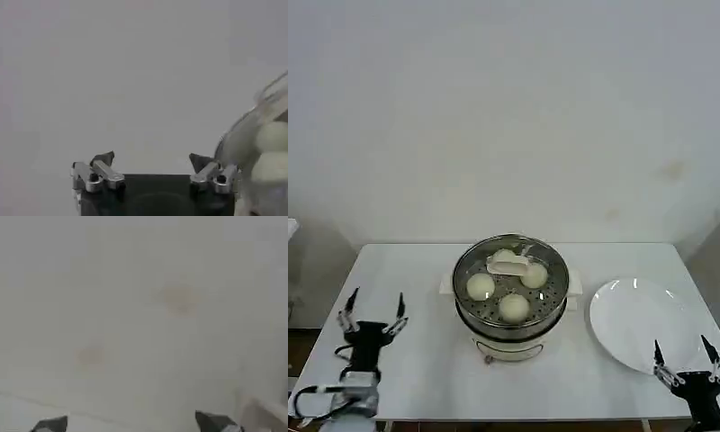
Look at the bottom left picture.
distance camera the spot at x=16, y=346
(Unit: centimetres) 66.8 centimetres
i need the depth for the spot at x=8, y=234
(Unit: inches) 25.3 inches
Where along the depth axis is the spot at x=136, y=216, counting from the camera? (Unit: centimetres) 68.9 centimetres
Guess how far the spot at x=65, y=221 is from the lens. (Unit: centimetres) 66.3 centimetres
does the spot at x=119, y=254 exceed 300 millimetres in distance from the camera yep
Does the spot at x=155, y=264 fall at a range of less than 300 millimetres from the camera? nope
